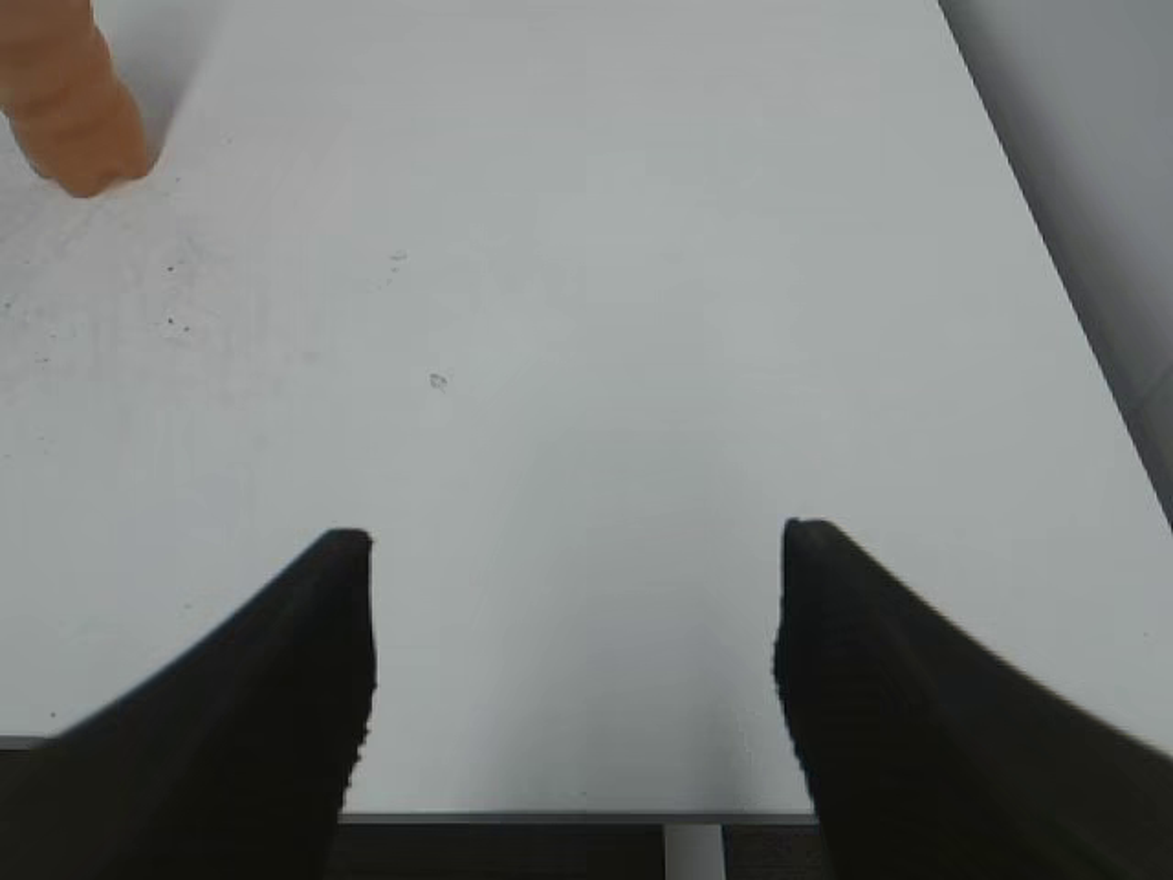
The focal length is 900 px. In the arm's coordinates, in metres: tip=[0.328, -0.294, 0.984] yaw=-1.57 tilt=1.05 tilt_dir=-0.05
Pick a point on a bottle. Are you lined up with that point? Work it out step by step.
Bottle: pixel (70, 110)
Spot straight below the gripper: (524, 871)
Gap right in the picture ≈ -0.221 m
Gap up in the picture ≈ 0.317 m
Picture right, in the arm's axes = (cos(yaw), sin(yaw)) = (cos(-1.57), sin(-1.57)) = (0.001, -1.000)
Picture up, in the arm's axes = (-sin(yaw), cos(yaw)) = (1.000, 0.001)
Move = gap right · picture right + gap up · picture up = -0.221 · (0.001, -1.000) + 0.317 · (1.000, 0.001) = (0.317, 0.221) m
New position = tip + move = (0.328, -0.294) + (0.317, 0.221) = (0.645, -0.073) m
Distance to move = √(0.317² + 0.221²) = 0.386 m
Lined up (within 0.02 m)? 0.386 ≥ 0.02, so no
